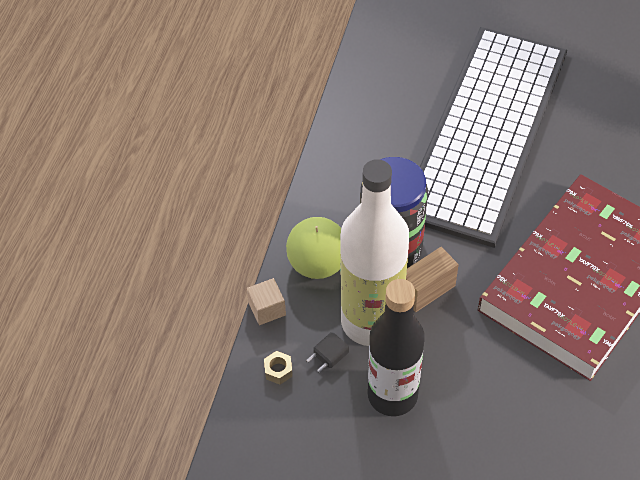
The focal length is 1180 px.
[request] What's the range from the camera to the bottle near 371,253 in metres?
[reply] 1.28
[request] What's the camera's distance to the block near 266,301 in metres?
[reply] 1.44
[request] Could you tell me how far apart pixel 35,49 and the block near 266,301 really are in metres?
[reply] 1.41
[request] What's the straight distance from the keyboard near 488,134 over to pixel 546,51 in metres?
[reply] 0.18
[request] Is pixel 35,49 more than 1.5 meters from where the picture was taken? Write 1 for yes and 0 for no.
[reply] 1
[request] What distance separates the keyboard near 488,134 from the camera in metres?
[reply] 1.60
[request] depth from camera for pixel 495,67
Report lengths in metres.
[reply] 1.67
